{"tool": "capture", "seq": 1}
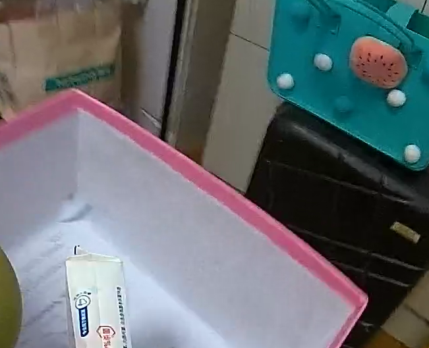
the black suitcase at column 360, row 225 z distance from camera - 77.2 cm
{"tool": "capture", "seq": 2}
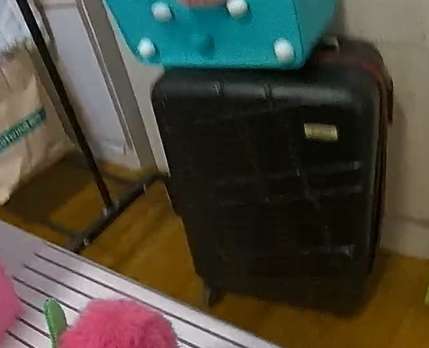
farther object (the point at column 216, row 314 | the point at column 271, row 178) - the point at column 216, row 314
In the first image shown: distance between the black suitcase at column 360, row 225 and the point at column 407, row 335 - 50.1 cm
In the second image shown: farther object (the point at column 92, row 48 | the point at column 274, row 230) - the point at column 92, row 48
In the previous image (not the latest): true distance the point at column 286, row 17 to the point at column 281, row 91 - 13.1 cm
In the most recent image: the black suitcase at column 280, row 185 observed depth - 77.3 cm
